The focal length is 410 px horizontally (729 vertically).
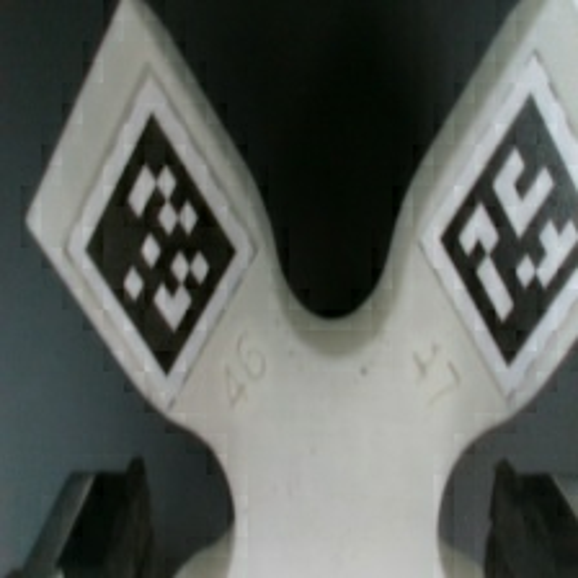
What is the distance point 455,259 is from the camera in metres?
0.074

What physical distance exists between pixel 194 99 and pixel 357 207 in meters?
0.049

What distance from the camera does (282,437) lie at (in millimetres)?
81

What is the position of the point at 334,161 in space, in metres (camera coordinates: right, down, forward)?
(0.011, -0.018, 0.107)

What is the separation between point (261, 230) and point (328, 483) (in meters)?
0.032

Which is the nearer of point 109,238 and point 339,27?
point 109,238

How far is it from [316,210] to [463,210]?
4.4 cm

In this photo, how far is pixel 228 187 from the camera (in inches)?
2.90

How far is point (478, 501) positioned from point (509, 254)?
0.225ft

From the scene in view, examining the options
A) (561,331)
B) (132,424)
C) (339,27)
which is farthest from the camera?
(132,424)

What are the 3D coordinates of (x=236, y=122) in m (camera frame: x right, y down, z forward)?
(-0.015, -0.024, 0.107)

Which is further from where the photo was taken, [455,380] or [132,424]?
[132,424]

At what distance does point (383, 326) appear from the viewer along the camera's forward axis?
3.02 inches

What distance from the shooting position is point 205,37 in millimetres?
104

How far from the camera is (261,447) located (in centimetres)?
8.1

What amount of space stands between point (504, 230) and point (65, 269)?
0.081 m

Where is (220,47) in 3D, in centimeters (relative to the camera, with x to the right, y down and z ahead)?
(-1.8, -3.4, 10.4)

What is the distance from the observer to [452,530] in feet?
0.417

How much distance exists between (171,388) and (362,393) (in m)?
0.037

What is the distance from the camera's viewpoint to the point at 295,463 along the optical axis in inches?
3.21

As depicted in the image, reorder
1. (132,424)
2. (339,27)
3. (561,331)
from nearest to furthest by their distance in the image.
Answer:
(561,331) < (339,27) < (132,424)

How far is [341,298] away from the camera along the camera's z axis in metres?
0.113
